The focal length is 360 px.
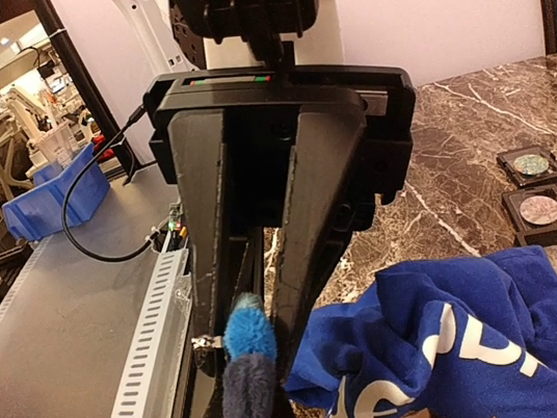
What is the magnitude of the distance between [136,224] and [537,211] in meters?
0.56

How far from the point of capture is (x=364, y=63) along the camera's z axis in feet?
2.04

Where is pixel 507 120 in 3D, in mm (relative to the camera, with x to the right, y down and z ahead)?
(344, -133, 447)

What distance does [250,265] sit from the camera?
12.9cm

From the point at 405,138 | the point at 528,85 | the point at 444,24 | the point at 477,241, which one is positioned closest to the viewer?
the point at 405,138

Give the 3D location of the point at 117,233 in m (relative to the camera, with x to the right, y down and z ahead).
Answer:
(-0.270, 0.040, 0.557)

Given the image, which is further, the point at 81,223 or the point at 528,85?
the point at 81,223

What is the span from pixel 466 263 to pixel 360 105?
0.382ft

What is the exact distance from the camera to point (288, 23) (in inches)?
3.38

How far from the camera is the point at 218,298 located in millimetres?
93

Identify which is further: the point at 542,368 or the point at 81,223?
the point at 81,223

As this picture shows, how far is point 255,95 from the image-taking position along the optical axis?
4.54 inches

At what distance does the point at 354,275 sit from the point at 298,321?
0.836 ft

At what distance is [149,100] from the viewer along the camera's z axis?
5.29 inches

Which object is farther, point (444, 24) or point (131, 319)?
point (444, 24)

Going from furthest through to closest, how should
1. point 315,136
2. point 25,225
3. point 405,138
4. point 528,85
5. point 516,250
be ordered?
1. point 25,225
2. point 528,85
3. point 516,250
4. point 405,138
5. point 315,136

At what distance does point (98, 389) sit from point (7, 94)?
46.74 inches

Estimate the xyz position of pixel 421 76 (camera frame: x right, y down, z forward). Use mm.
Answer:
(285, -261, 636)

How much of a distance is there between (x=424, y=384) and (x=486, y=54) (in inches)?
28.89

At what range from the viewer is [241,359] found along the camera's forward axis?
75 mm

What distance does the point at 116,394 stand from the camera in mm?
293

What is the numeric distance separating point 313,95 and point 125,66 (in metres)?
0.66

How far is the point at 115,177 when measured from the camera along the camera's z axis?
789 millimetres
